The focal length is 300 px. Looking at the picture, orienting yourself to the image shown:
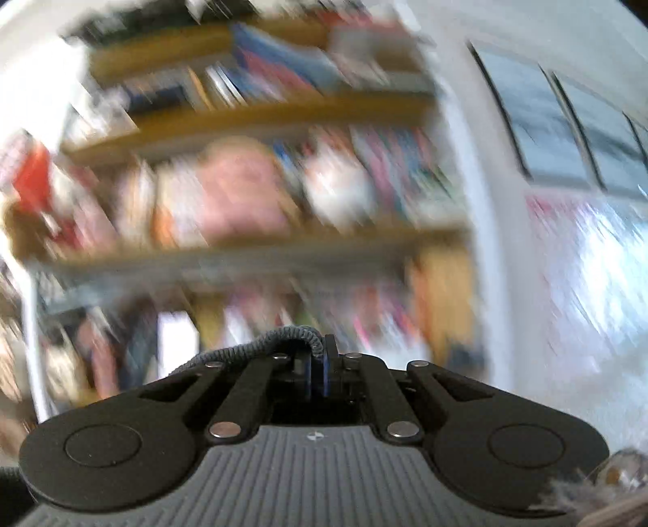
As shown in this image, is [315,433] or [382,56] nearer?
[315,433]

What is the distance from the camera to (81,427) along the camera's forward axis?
41 millimetres

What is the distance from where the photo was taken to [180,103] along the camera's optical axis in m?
0.519

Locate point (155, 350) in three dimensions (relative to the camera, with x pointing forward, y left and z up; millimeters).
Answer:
(520, 307, -157)

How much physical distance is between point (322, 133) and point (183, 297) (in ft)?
1.423

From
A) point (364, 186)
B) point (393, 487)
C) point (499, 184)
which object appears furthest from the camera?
point (499, 184)

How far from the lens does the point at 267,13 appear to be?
0.492 metres

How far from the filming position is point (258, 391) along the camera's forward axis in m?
0.070

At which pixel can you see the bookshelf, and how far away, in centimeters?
(260, 113), 53.2 centimeters

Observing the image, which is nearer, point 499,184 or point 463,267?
point 463,267

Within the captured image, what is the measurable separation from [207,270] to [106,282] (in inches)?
8.74

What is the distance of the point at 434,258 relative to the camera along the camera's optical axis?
0.544m

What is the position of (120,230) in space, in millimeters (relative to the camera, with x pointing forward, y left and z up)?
(553, 413, 84)

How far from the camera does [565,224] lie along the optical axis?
868mm

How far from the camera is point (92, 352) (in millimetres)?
470

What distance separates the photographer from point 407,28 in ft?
1.676

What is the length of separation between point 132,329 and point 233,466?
597 mm

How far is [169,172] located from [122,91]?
28.1 centimetres
